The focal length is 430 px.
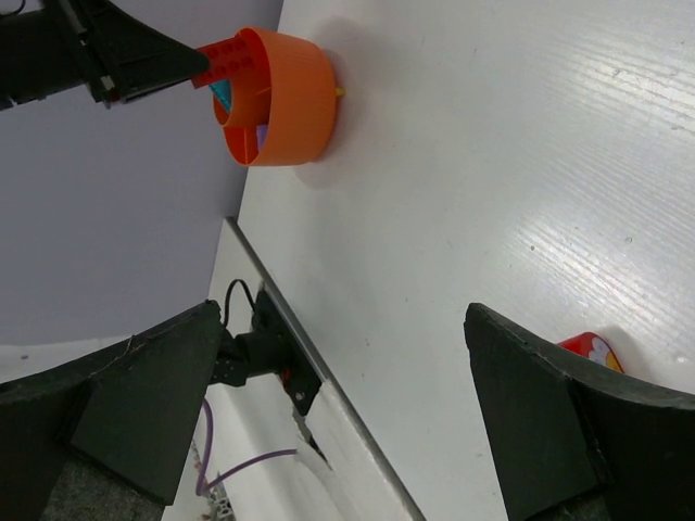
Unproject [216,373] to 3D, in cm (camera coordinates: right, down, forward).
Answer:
(-17.3, 14.3, 52.6)

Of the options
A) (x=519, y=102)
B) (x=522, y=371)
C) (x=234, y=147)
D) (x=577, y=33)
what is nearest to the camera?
(x=522, y=371)

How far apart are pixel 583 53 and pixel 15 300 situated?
836mm

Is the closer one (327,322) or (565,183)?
(565,183)

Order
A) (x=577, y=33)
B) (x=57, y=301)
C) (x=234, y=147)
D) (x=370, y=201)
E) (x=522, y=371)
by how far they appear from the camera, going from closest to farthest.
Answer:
(x=522, y=371), (x=577, y=33), (x=370, y=201), (x=234, y=147), (x=57, y=301)

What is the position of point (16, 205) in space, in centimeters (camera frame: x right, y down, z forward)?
(-48.8, -7.5, 60.5)

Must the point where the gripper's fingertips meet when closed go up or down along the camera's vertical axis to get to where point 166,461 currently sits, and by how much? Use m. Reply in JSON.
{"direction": "down", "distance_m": 0.034}

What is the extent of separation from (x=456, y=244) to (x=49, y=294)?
2.282 ft

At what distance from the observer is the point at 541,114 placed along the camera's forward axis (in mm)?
295

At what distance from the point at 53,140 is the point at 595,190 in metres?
0.661

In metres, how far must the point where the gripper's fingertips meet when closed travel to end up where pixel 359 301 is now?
0.329

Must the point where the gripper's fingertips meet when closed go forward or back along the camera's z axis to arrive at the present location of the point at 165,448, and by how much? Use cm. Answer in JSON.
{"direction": "back", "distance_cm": 4.1}

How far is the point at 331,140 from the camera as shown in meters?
0.505

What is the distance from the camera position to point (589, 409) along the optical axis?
69 mm

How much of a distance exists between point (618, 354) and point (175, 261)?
2.409 feet

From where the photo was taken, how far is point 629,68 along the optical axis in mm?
249

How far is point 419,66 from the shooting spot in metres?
0.385

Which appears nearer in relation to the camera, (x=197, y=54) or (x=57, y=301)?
(x=197, y=54)

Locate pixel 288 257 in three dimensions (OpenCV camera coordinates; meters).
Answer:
(-0.097, -0.001, 0.611)

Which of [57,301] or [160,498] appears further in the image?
[57,301]

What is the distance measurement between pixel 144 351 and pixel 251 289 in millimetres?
616

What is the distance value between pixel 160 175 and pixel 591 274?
64.1cm

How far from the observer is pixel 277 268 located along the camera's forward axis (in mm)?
639

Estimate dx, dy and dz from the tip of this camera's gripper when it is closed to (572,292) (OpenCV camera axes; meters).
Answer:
(0.150, 0.004, 0.134)

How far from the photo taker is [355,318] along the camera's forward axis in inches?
19.05

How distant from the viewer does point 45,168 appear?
59.6cm

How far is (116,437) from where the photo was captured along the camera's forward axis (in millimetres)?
87
